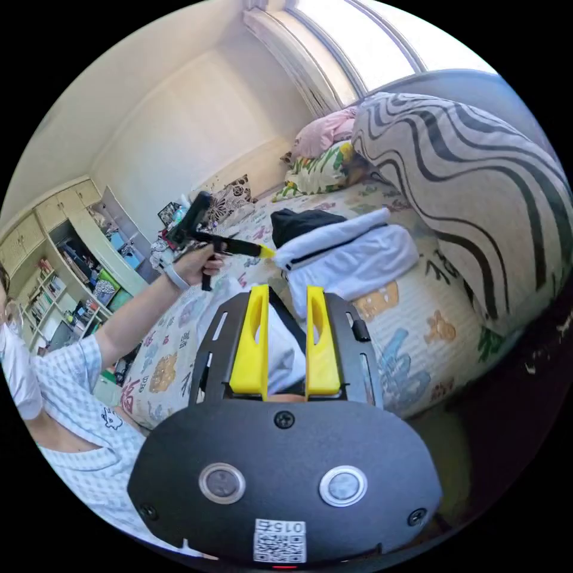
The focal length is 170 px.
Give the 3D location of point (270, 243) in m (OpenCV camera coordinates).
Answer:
(-0.077, -0.215, 0.747)

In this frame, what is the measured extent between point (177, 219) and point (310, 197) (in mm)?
1757

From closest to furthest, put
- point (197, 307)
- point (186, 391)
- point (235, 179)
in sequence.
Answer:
1. point (186, 391)
2. point (197, 307)
3. point (235, 179)

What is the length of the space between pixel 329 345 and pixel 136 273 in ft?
10.36

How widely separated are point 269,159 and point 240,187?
53.5 centimetres

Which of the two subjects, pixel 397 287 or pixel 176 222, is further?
pixel 176 222

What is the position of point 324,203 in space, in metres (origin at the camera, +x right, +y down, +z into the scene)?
(0.199, -0.473, 0.823)

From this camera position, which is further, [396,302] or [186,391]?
[186,391]

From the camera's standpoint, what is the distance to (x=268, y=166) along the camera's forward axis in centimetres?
175.6

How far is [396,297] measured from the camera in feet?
0.93

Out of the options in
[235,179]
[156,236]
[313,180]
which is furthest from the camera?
[156,236]

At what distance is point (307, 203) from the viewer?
3.139ft

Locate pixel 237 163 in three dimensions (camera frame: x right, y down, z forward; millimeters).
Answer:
(-641, -1620, 1731)

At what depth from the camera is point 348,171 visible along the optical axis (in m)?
0.77

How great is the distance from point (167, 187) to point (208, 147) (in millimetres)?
810

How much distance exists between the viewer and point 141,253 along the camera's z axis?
7.547 ft

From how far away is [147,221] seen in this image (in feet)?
6.50

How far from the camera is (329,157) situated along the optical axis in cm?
76.8

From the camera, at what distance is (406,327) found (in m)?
0.24

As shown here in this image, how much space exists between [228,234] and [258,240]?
464 millimetres

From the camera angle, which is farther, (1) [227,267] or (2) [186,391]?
(1) [227,267]

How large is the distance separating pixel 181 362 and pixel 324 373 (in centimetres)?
61.5

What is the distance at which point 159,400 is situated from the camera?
0.41 metres
